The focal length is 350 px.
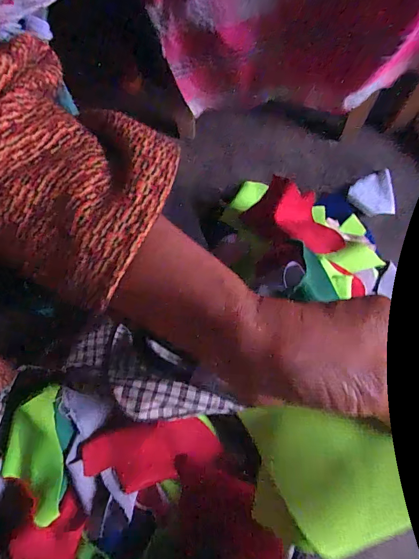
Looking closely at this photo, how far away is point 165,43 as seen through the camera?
549 mm

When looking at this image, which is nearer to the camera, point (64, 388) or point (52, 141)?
point (52, 141)

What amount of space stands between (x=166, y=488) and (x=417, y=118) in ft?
2.613

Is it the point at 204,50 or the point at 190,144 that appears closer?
the point at 204,50

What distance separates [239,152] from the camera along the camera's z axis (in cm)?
77.5

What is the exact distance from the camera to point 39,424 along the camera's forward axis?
48.5cm

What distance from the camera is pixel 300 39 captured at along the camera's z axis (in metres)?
0.499

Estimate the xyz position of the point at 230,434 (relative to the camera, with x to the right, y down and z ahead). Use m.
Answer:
(0.029, 0.216, 0.487)

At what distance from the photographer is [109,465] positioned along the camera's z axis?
1.569ft

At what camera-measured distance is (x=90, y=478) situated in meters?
0.475

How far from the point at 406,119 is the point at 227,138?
0.357 meters

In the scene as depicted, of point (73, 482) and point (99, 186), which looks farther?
point (73, 482)

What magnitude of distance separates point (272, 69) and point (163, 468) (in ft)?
2.029

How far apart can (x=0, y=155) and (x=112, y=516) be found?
0.476 meters

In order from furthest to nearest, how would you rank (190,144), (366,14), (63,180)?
1. (190,144)
2. (366,14)
3. (63,180)

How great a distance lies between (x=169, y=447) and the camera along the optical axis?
19.28 inches

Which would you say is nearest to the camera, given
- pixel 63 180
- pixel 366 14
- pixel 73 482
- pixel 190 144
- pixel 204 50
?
pixel 63 180

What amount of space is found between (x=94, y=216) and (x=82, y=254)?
0.064ft

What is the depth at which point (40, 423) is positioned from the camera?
486 millimetres

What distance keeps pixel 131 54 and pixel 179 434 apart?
23.67 inches

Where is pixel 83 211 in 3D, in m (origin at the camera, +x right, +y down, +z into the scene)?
(-0.062, -0.033, 0.171)

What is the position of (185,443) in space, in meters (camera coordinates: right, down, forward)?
(-0.034, 0.230, 0.490)

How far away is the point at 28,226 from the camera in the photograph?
181 mm
